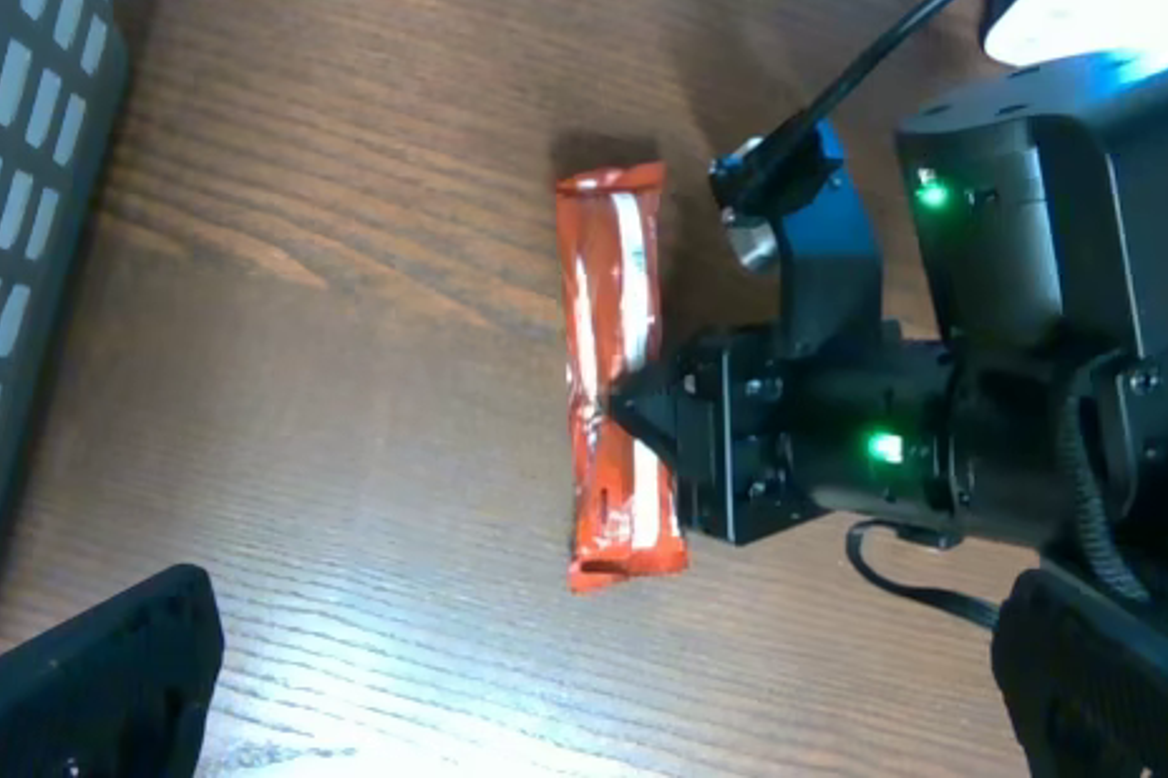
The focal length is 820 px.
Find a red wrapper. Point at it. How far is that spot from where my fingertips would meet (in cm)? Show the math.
Where the fingertips would meet: pixel (595, 616), depth ≈ 9.5 cm
Red wrapper: pixel (628, 527), depth ≈ 33.6 cm
Forward = object depth − fingertip depth = 33.6 − 9.5 = 24.1 cm
Right of the fingertips ≈ 1.1 cm
Down from the fingertips ≈ 4.9 cm
Distance = √(forward² + right² + down²) = √(24.1² + 1.1² + 4.9²) = 24.6 cm
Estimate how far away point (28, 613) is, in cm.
32.7
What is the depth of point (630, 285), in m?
0.342
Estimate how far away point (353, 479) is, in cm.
34.7
